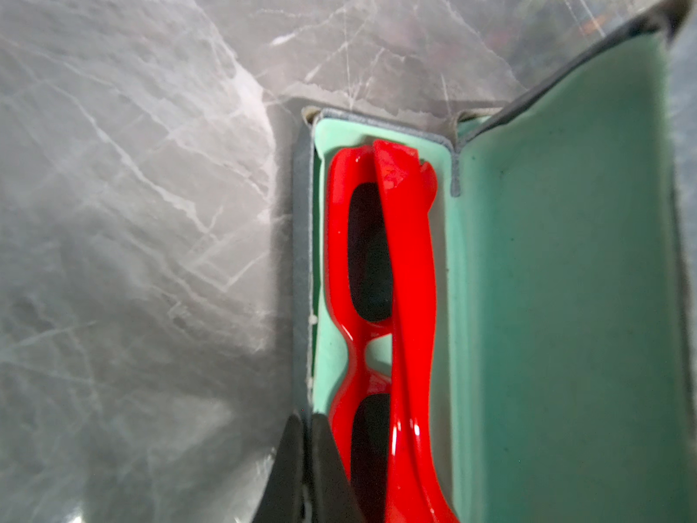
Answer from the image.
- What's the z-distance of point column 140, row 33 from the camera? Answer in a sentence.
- It's about 8.6 cm away.
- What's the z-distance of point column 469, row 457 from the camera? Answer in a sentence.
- It's about 11.7 cm away.
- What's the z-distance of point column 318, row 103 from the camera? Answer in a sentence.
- It's about 11.5 cm away.
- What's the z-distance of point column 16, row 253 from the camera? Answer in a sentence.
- It's about 6.9 cm away.
